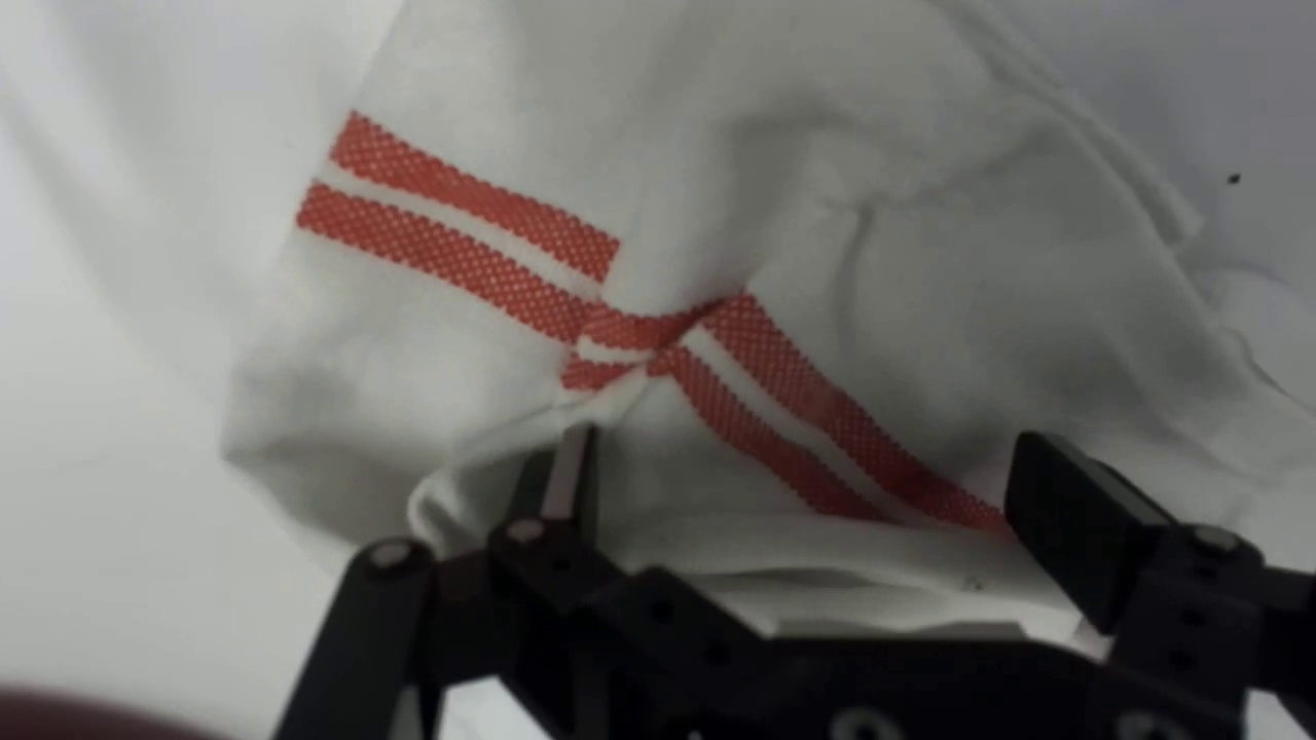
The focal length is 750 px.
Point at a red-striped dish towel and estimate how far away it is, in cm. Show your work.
Location: (765, 232)
Edges: (265, 299), (1210, 325)
Apparent size = sqrt((1210 - 265)^2 + (325 - 299)^2) = 945 px
Physical size ≈ 18.4 cm
Depth = focal length * physical size / apparent size = 750 * 18.4 / 945 = 14.6 cm
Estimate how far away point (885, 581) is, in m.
0.162
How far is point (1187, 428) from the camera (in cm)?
15.6
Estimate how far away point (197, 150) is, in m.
0.137
